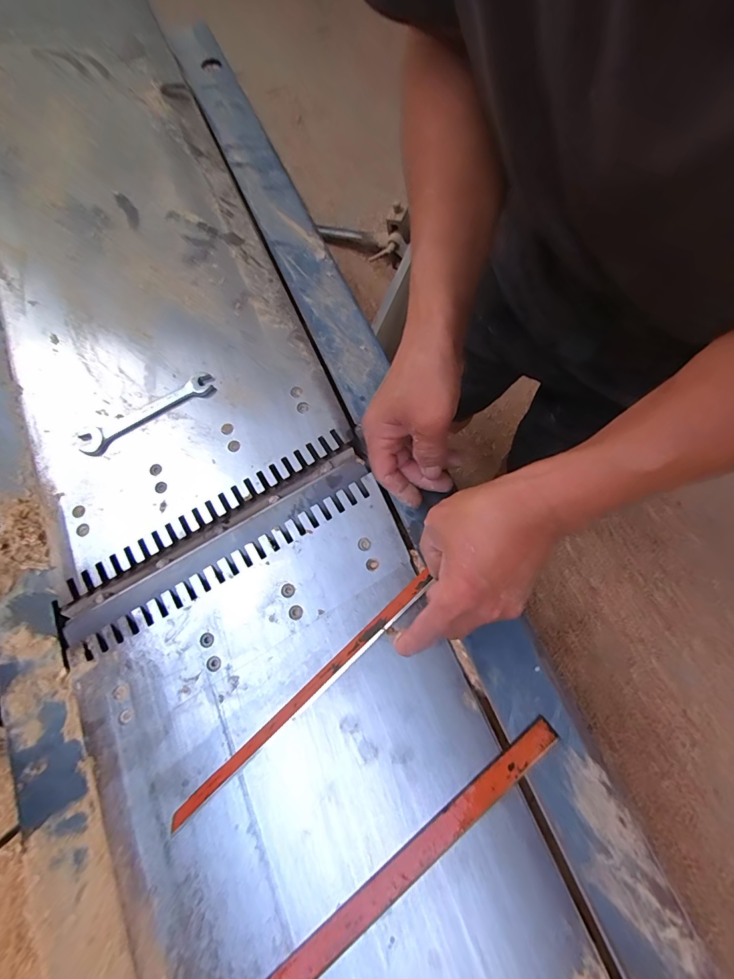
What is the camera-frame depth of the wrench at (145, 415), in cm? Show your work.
Edge pixels: (79, 450), (213, 377)
Physical size across the view ≈ 16.1 cm
Size in pixels = √((213 - 79)² + (450 - 377)²) = 153 px
Focal length ≈ 410 px
Distance from the camera = focal length · physical size / size in pixels = 410 · 16.1 / 153 = 43.1 cm
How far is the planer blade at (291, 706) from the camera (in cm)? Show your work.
Edge pixels: (170, 828), (429, 577)
Physical size across the view ≈ 29.5 cm
Size in pixels = √((429 - 170)² + (828 - 577)²) = 361 px
Distance from the camera = focal length · physical size / size in pixels = 410 · 29.5 / 361 = 33.5 cm
